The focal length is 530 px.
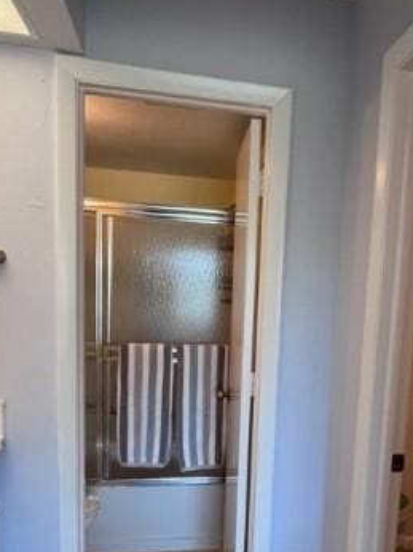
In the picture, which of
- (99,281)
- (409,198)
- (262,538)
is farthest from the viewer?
(99,281)

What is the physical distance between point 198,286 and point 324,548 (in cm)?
167

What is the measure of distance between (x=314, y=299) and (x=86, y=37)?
1.09 meters

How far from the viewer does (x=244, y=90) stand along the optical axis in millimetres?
1865

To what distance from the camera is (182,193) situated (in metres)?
3.75

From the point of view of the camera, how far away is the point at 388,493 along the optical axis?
4.80 ft

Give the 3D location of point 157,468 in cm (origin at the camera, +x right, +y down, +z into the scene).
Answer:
(-27, 109, 290)

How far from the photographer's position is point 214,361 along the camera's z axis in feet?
9.75

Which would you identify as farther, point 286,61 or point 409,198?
point 286,61

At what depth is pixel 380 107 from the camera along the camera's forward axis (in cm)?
159

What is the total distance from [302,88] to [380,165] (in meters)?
0.49

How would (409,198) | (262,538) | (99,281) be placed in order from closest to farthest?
(409,198), (262,538), (99,281)

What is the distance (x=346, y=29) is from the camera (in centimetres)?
191

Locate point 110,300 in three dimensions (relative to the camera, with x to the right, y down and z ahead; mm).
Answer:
(-514, 165, 3086)

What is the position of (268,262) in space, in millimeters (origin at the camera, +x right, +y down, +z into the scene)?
(225, -36, 1852)

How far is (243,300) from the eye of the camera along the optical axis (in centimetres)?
211

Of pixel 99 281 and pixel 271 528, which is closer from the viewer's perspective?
pixel 271 528

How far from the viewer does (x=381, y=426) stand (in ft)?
4.80

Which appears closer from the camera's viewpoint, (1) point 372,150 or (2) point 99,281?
(1) point 372,150

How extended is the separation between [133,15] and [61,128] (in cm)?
42

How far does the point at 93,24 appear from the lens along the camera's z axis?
73.0 inches

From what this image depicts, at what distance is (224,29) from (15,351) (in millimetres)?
1258

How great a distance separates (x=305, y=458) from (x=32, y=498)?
97cm
